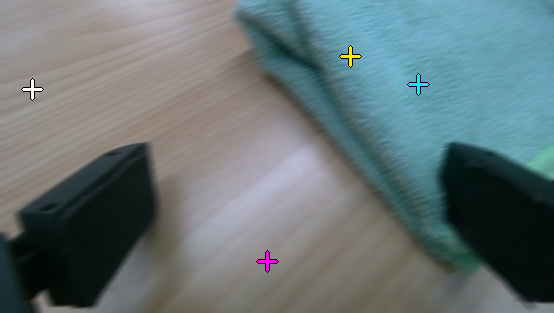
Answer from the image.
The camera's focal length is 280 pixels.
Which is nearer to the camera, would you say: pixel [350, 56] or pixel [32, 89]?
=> I'd say pixel [350, 56].
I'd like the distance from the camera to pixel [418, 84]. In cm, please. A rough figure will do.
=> Its depth is about 10cm.
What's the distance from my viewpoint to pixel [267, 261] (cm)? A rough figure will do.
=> Pixel [267, 261] sits about 9cm away.
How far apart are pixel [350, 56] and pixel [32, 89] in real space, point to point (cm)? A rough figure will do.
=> Just about 13cm.
